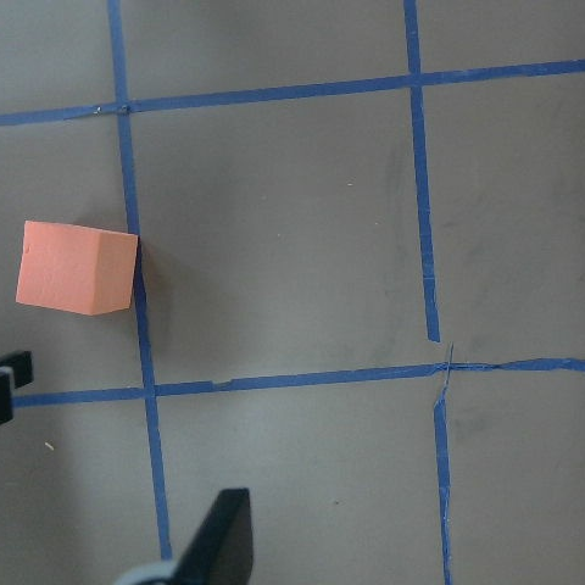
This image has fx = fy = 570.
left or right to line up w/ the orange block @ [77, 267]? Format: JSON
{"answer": "left"}
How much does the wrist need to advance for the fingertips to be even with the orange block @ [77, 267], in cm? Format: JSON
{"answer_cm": 25.5}
